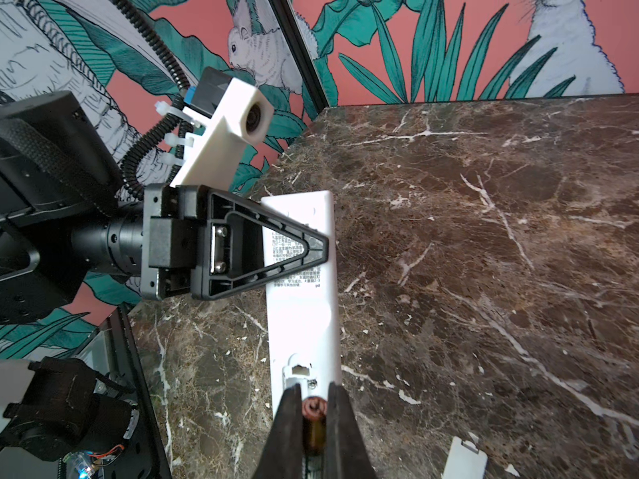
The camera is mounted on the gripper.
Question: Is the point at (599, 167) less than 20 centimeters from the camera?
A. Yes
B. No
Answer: B.

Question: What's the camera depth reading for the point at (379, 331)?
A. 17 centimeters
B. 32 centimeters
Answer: B.

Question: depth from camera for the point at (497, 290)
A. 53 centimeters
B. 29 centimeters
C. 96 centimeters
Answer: B.

